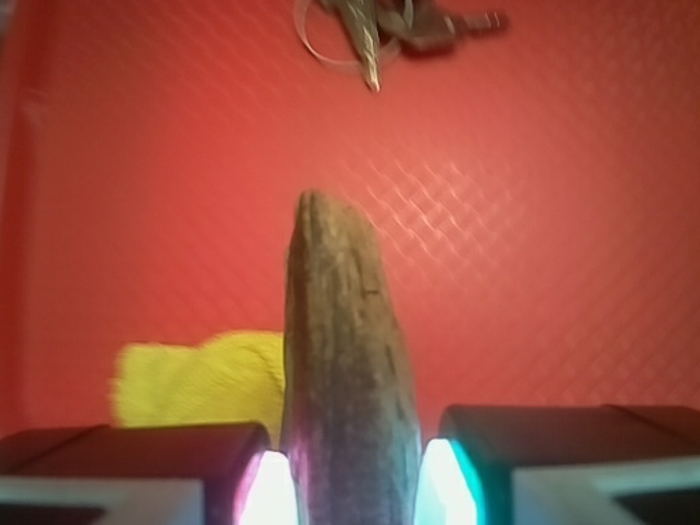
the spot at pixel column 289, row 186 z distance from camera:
0.195 metres.
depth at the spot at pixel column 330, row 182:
0.194 metres.
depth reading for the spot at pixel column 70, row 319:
0.190 metres.
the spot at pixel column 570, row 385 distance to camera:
0.183 metres.
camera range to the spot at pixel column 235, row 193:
0.195 metres.
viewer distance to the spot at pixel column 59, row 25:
0.204 metres.
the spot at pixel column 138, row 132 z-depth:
0.199 metres.
